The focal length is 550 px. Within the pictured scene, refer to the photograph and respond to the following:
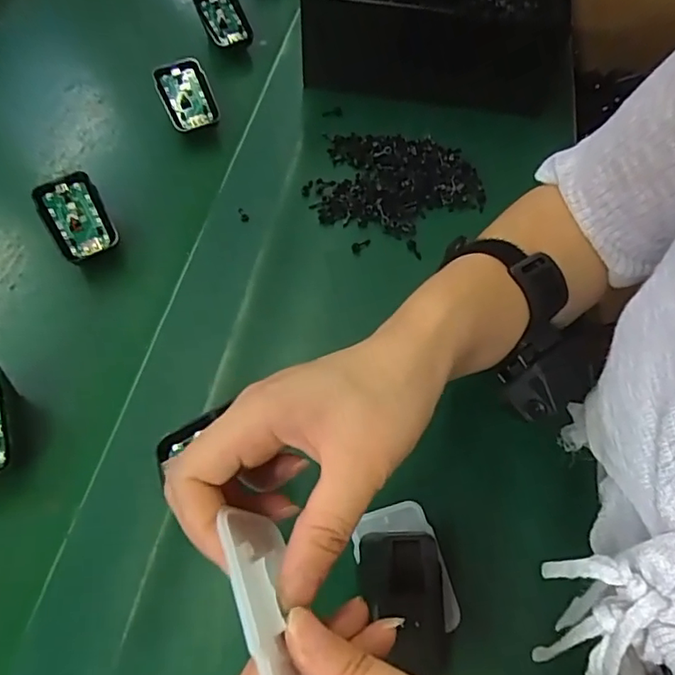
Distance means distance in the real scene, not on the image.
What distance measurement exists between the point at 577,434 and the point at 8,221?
140.8 cm

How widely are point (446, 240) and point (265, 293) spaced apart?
0.483 ft

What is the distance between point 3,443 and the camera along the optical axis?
0.326 metres

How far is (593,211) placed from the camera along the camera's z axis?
30.5cm

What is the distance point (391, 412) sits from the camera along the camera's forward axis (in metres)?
0.215

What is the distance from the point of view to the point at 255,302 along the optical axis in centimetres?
40.9

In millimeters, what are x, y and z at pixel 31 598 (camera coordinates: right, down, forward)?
(-162, 138, 296)

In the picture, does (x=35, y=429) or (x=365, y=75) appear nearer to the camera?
(x=35, y=429)

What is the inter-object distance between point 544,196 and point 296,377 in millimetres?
215

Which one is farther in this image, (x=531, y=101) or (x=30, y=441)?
(x=531, y=101)

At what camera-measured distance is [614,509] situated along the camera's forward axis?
0.242 metres

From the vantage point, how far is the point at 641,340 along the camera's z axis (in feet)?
0.738

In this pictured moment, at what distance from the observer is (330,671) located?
17.9cm

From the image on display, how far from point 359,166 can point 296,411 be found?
1.044ft

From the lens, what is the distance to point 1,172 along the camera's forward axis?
117.9 centimetres

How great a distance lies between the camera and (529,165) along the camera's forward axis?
55.4 centimetres

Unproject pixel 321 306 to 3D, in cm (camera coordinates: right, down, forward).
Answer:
(-1.2, -2.3, 41.5)

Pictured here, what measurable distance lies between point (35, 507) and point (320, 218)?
282 mm

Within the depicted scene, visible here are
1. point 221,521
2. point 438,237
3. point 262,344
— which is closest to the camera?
point 221,521

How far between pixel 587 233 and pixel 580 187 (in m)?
0.026

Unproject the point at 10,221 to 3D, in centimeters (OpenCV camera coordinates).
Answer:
(-78.6, -27.9, 133.9)

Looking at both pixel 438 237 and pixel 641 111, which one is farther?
pixel 438 237

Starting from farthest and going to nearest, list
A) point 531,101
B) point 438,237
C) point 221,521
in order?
1. point 531,101
2. point 438,237
3. point 221,521
